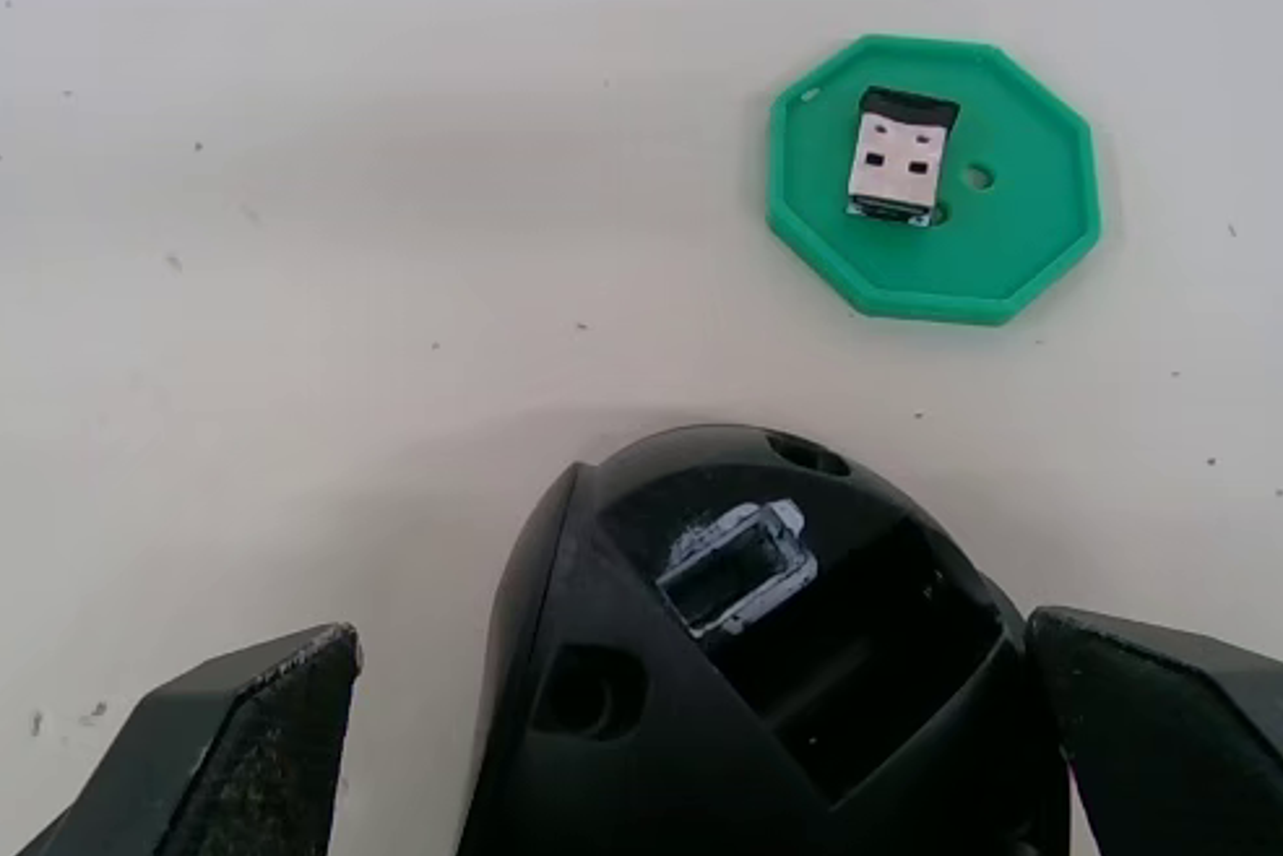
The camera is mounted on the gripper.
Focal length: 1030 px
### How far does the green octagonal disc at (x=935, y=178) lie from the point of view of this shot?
Around 136 mm.

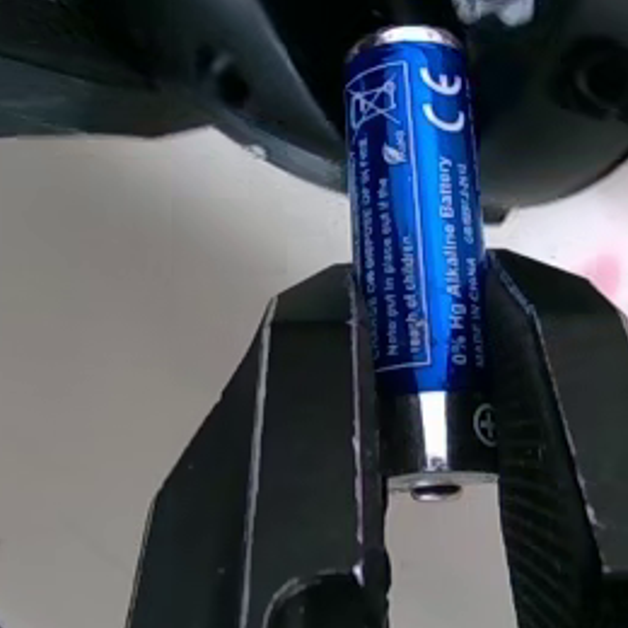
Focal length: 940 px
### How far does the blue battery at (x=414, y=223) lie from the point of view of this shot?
Around 94 mm.

